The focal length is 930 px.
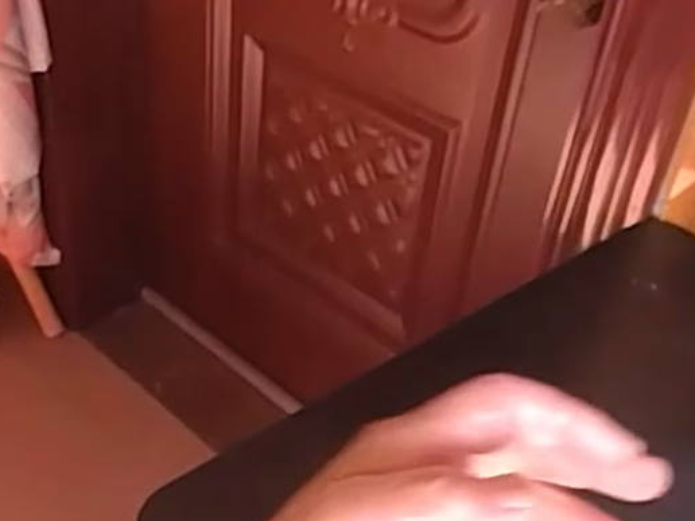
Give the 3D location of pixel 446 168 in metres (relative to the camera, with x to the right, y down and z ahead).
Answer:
(0.121, -0.113, 1.151)

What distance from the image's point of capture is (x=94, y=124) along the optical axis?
1682mm

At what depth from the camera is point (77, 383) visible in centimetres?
157.0

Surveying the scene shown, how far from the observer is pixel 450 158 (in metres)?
1.139

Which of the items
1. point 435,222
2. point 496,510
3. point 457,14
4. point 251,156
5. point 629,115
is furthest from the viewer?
point 251,156

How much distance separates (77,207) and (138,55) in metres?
0.320

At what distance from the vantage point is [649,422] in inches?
25.96

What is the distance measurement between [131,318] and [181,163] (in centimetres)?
33.4

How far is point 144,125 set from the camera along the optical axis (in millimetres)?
1656

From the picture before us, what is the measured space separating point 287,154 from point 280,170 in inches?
1.46

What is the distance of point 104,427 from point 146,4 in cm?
71.7

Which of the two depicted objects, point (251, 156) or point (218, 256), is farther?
point (218, 256)

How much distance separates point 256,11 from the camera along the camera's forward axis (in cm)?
128.7

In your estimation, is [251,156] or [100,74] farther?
[100,74]

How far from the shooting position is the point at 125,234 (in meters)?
1.728

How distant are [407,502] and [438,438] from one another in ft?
0.113

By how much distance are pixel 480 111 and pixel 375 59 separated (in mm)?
159

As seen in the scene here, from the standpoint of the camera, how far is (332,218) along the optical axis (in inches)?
52.58

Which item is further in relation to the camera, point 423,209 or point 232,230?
point 232,230

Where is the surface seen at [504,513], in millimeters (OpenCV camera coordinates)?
(43, 69, 254)

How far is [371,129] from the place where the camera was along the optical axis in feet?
3.975

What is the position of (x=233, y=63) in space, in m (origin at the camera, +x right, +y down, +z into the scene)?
(-0.169, -0.291, 1.369)

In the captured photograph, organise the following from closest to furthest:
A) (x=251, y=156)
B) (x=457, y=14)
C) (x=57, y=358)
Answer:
(x=457, y=14), (x=251, y=156), (x=57, y=358)
